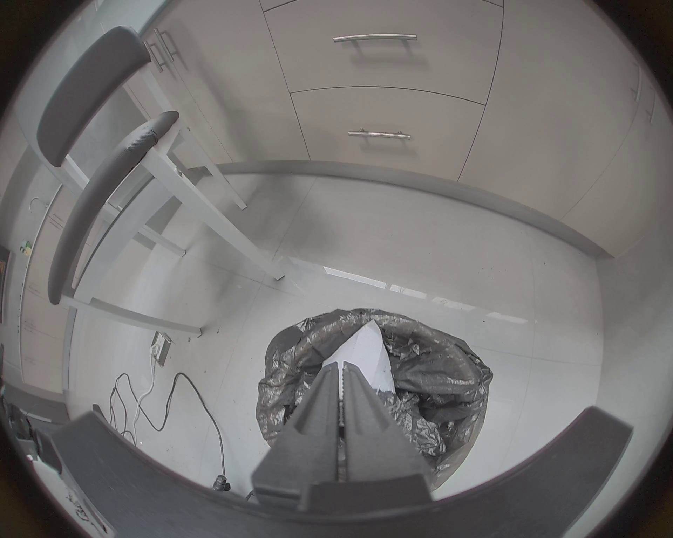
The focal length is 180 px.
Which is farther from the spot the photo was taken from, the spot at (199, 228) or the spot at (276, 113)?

the spot at (199, 228)

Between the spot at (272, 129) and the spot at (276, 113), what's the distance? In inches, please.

2.5 in

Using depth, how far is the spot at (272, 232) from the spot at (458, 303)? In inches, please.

23.4 in

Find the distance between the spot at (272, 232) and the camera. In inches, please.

23.1 in

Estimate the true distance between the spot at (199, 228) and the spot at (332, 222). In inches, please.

23.7 in

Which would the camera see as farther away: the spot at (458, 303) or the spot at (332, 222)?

the spot at (332, 222)

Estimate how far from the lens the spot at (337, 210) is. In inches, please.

22.9 in

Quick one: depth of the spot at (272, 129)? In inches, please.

18.2 in

